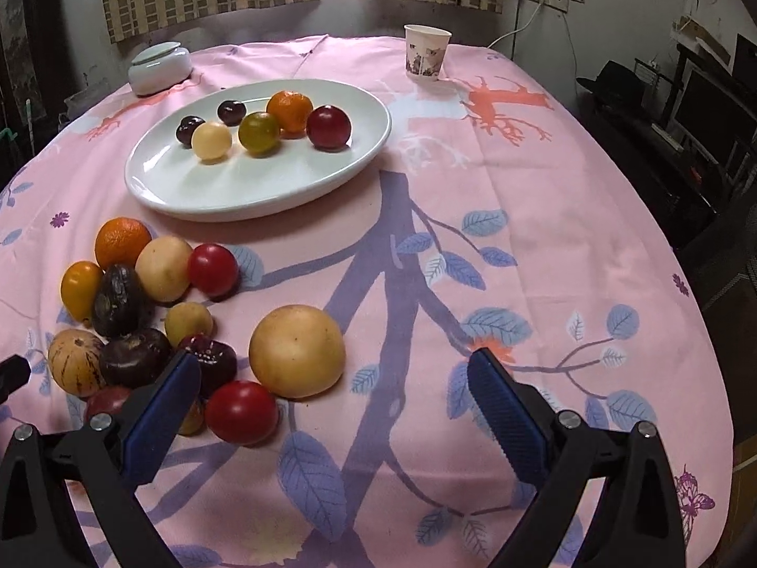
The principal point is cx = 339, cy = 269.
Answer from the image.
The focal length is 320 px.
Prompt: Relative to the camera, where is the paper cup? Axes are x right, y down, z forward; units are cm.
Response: [13.0, -31.3, 37.8]

